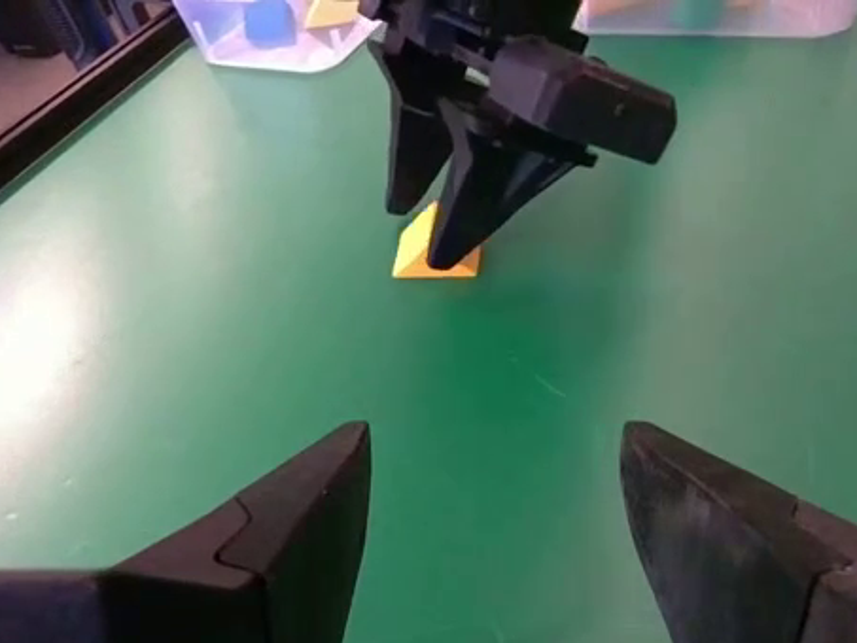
The yellow wedge-shaped block at <411, 267> sits 18.6 centimetres from the gripper's fingertips.
